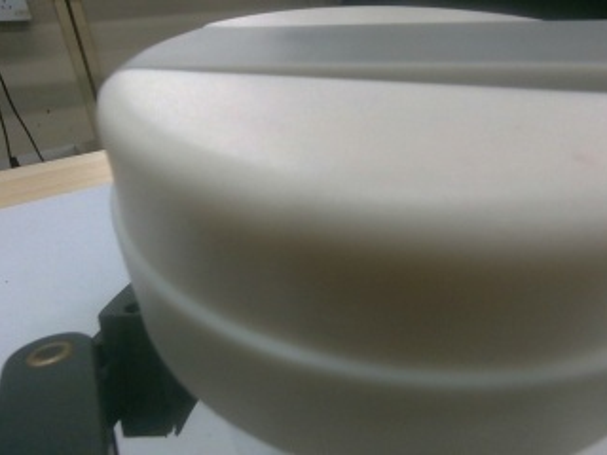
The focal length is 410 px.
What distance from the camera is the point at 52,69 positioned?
116.8 cm

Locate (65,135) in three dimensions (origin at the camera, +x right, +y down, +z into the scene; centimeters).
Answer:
(-69.7, -27.1, 126.8)

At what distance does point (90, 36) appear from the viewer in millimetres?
1188

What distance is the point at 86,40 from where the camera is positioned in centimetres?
118.9

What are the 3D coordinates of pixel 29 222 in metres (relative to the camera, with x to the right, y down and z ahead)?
(-0.159, -0.003, 0.253)

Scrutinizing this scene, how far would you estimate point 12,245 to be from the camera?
0.774 feet

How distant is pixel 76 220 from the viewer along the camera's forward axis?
254mm

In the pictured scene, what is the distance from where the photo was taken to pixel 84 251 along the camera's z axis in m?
0.232

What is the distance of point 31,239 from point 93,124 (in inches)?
47.75

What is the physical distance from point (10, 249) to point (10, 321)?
5.7 centimetres

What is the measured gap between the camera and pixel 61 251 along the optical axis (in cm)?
23.2

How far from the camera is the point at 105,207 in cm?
26.7

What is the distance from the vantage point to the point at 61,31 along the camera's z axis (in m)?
1.141

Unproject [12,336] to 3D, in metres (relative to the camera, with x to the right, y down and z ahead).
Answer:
(-0.125, 0.047, 0.187)
